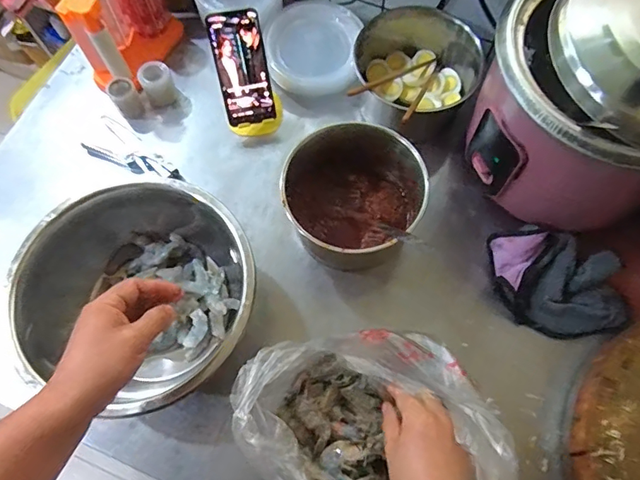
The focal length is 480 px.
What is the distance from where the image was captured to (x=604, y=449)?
54.2cm

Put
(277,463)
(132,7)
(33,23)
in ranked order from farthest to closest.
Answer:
(33,23), (132,7), (277,463)

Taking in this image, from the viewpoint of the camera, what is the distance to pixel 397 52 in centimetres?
80.6

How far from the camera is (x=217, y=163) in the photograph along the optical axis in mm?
779

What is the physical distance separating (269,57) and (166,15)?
7.21 inches

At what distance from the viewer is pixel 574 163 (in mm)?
615

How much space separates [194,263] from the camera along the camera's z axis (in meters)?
0.685

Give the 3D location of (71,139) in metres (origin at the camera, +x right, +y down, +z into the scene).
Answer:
(-0.390, -0.157, 0.772)

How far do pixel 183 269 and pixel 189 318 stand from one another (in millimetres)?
69

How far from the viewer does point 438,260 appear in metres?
0.719

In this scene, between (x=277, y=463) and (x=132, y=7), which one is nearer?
(x=277, y=463)

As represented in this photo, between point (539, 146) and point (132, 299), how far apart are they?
52.4 centimetres

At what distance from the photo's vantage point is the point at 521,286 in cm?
65.5

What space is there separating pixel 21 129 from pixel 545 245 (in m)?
0.817

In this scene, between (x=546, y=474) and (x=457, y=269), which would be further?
(x=457, y=269)

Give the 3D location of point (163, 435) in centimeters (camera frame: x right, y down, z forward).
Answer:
(-19.9, 24.8, 61.4)

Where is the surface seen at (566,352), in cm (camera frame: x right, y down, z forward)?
(34.0, 15.6, 65.5)

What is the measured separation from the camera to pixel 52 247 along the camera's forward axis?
0.614 metres

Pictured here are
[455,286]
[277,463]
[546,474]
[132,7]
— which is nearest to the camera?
[277,463]

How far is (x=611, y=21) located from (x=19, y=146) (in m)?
0.833

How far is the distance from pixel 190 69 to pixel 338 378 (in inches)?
23.93

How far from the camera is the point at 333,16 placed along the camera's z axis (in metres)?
0.808
